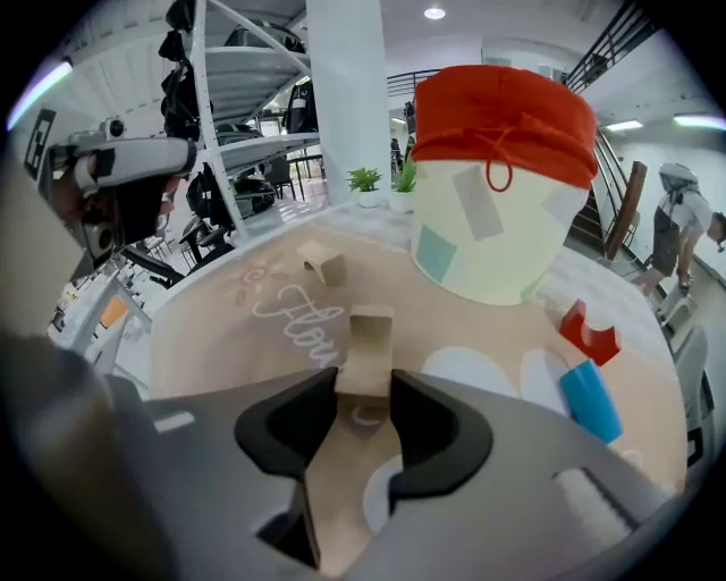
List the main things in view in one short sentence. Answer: I can see a gripper, wooden-looking blocks, a red block, a blue block, a container with a red drawstring top, small green plants, shelving and a person.
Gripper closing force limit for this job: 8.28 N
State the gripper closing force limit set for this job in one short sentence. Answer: The gripper closing force limit is 8.28 N.
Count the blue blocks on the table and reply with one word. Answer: One
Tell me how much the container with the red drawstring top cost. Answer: The photo can't show what that container cost.
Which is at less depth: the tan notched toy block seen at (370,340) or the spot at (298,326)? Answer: the tan notched toy block seen at (370,340)
